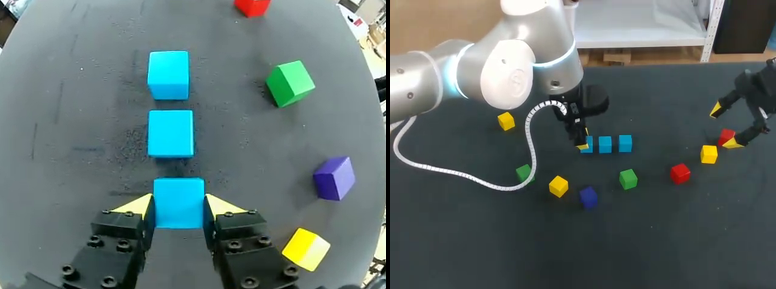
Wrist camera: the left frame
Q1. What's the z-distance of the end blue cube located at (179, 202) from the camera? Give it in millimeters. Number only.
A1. 105

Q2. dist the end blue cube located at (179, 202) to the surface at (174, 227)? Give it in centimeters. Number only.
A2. 1.6

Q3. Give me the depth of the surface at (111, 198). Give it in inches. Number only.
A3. 5.4

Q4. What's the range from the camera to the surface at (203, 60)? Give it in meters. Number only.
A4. 0.158

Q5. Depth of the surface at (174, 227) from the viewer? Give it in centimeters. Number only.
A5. 10.1

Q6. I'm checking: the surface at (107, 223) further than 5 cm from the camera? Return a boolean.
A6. True

